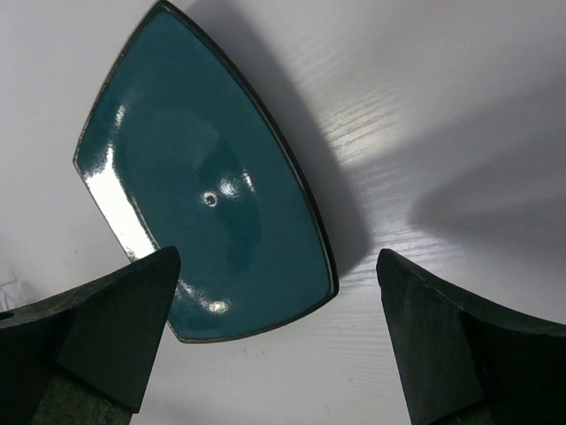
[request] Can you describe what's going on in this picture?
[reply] A glossy teal plate with a dark rim lies on a pale, slightly shiny surface. Two dark gripper fingers reach in from the bottom corners, one of them overlapping the plate's edge. Soft shadows fall across the surface on the right.
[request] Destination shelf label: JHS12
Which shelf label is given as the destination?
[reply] The destination shelf label is JHS12.
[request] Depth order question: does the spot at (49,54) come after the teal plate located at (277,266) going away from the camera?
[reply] yes
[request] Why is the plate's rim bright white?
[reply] It isn't; the rim is dark, nearly black.
